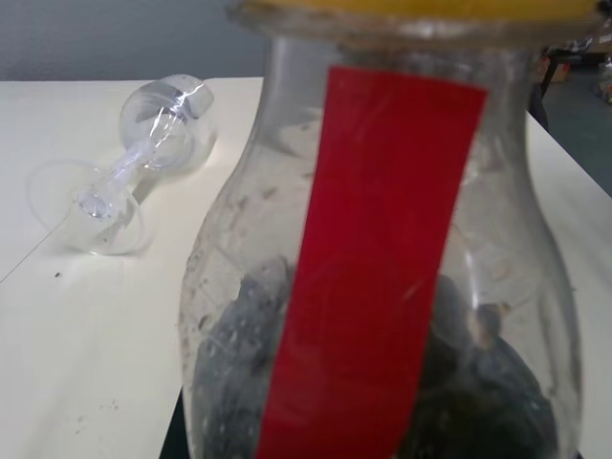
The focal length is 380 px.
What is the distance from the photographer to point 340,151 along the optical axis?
11.0cm

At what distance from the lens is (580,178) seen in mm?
330

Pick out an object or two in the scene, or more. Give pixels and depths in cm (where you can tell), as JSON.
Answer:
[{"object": "wine glass", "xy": [143, 163]}, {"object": "dark drink", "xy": [459, 382]}, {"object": "red label strip", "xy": [373, 268], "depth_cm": 10.1}]

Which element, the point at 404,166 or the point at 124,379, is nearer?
the point at 404,166

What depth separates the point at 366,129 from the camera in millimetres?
108

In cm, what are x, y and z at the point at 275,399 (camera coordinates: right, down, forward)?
(-0.7, 3.8, 8.5)

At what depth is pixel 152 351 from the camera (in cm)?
19.8

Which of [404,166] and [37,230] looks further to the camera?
[37,230]

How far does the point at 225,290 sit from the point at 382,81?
85mm

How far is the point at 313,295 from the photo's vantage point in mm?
97

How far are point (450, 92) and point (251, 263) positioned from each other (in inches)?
3.60

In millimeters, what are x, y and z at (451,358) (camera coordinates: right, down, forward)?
(32, 28, 82)

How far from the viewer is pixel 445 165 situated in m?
0.114

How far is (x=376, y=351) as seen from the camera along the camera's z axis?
90 mm

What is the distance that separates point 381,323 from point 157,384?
0.451 ft

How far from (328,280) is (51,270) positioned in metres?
0.230

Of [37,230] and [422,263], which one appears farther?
[37,230]

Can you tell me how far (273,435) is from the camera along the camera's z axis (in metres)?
0.079
